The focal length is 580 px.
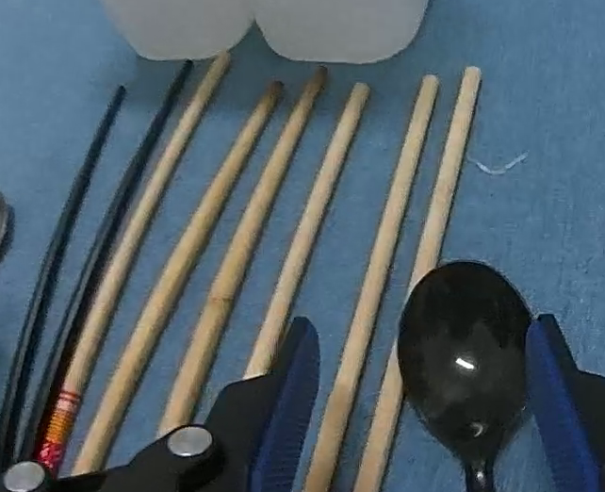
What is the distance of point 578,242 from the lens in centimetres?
15.1

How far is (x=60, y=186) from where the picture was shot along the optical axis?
238 millimetres

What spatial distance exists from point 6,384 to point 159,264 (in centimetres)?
7.6

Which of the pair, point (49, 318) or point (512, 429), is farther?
point (49, 318)

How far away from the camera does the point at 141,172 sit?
0.22m

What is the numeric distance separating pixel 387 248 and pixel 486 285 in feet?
0.12

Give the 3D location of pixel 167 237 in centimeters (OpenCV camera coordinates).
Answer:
(-4.8, -0.2, 20.2)

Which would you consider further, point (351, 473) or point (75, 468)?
point (75, 468)

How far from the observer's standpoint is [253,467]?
0.258ft

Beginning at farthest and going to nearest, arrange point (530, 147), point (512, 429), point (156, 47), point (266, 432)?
point (156, 47)
point (530, 147)
point (512, 429)
point (266, 432)

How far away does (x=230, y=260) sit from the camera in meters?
0.18

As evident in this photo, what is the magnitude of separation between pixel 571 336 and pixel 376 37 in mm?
125

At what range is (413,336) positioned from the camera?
5.36 inches

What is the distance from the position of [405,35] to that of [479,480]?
0.512ft

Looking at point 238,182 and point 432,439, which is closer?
point 432,439

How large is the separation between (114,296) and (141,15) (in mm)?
118

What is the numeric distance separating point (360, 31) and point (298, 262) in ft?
0.29

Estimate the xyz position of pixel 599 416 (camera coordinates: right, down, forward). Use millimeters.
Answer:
(44, 27, 77)

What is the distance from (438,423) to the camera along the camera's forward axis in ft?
0.42

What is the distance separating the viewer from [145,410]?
0.17 m

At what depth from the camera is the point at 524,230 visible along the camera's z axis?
0.16 metres

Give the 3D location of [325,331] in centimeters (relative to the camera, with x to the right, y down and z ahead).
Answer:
(0.6, 2.4, 16.5)

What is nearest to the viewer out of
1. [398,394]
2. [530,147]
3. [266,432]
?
[266,432]
